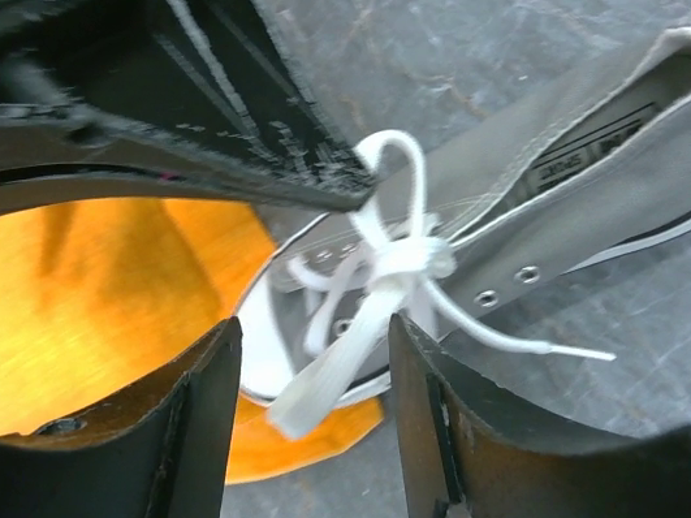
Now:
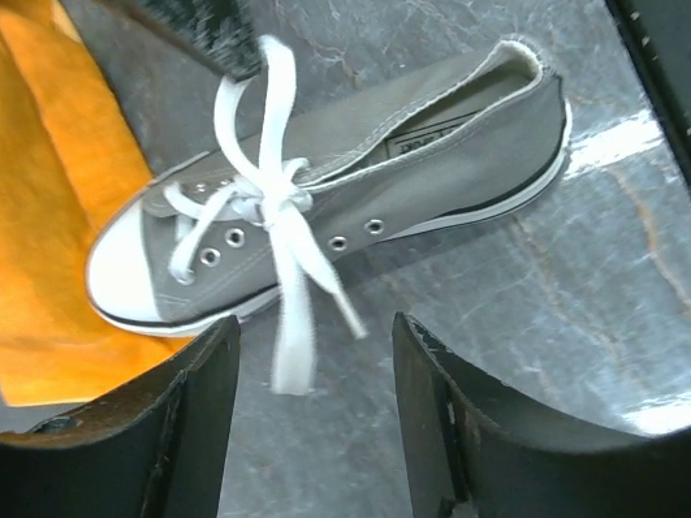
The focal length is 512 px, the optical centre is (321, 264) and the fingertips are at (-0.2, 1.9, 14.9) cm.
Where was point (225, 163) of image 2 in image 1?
[346, 226]
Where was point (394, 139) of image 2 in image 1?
[534, 166]
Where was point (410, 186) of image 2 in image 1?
[566, 223]
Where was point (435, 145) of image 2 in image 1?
[592, 171]
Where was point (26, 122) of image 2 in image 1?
[152, 214]
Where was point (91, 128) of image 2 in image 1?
[212, 206]
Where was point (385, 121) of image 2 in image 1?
[521, 153]
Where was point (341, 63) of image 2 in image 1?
[451, 90]
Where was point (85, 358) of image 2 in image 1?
[246, 439]
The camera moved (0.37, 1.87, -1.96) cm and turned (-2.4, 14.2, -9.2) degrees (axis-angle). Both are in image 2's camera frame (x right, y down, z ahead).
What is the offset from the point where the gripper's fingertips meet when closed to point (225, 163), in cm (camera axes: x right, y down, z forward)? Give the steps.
In image 1: (346, 226)
Lens distortion: small
Corrected for the turn = (346, 226) rotated by (2.4, -14.2, 9.2) degrees = (226, 198)
Shift in y = 198 - 163 = 35 px
Pixels from centre = 198 - 264 = -66 px
Depth = (focal length × move down - pixels from centre × move ahead) / shift = (512 × 1.87 - (-66) × (-1.96)) / 35 = (957.44 - 129.36) / 35 = 828.08 / 35 = 23.7 cm
Right of the camera = (x - centre x) × depth / focal length = (225 - 321) × 23.7 / 512 = -4.4 cm
Down from the camera = (y - centre y) × depth / focal length = (163 - 264) × 23.7 / 512 = -4.7 cm
From the fingertips = (right, down, depth) - fingertips = (-4.4, -4.7, 23.7) - (-0.2, 1.9, 14.9) = (-4.2, -6.6, 8.8) cm
Between the fingers? no
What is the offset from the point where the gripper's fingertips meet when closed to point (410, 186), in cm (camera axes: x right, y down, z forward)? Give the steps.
In image 1: (566, 223)
Lens distortion: small
Corrected for the turn = (566, 223) rotated by (2.4, -14.2, 9.2) degrees = (430, 233)
Shift in y = 233 - 186 = 47 px
Pixels from centre = 233 - 264 = -31 px
Depth = (focal length × move down - pixels from centre × move ahead) / shift = (512 × 1.87 - (-31) × (-1.96)) / 47 = (957.44 - 60.76) / 47 = 896.68 / 47 = 19.1 cm
Right of the camera = (x - centre x) × depth / focal length = (410 - 321) × 19.1 / 512 = 3.3 cm
Down from the camera = (y - centre y) × depth / focal length = (186 - 264) × 19.1 / 512 = -2.9 cm
From the fingertips = (right, down, depth) - fingertips = (3.3, -2.9, 19.1) - (-0.2, 1.9, 14.9) = (3.5, -4.8, 4.2) cm
Between the fingers? no
